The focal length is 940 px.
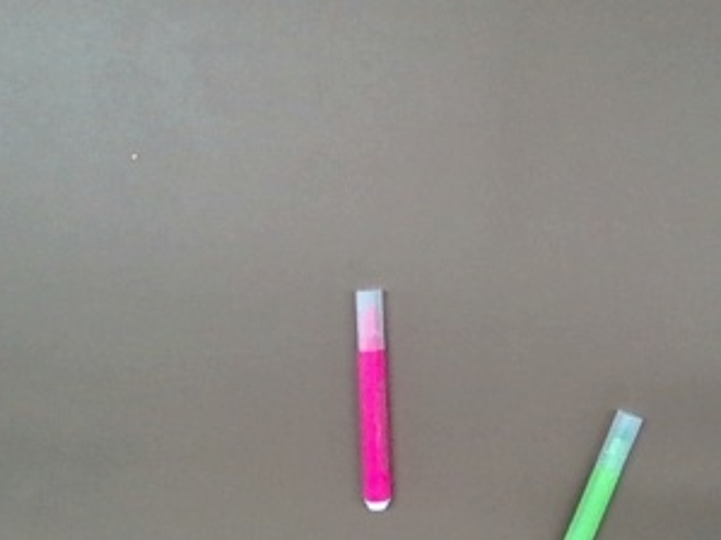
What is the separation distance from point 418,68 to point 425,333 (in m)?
0.154

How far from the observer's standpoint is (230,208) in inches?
22.25

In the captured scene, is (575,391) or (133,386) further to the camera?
(133,386)

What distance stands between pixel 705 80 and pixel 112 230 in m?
0.359

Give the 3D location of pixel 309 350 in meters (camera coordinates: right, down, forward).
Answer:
(-0.030, 0.049, 0.564)

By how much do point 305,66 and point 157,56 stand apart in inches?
3.45

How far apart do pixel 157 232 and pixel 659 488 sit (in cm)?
33.7

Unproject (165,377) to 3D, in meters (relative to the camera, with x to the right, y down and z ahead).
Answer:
(-0.118, 0.066, 0.579)

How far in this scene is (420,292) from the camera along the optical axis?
1.809ft

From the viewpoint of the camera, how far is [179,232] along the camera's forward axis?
0.571 m

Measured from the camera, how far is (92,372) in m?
0.586

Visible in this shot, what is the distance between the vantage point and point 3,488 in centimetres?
60.1

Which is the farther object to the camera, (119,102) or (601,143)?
(119,102)

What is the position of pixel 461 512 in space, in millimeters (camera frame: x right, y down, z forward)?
(62, 147, 558)

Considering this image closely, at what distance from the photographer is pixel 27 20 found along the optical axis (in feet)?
1.888

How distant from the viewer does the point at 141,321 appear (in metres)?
0.579

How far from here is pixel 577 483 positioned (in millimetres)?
546

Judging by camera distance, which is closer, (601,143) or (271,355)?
(601,143)

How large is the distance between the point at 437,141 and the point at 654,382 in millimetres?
190

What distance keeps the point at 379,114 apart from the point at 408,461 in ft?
0.679

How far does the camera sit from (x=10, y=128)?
58.2cm
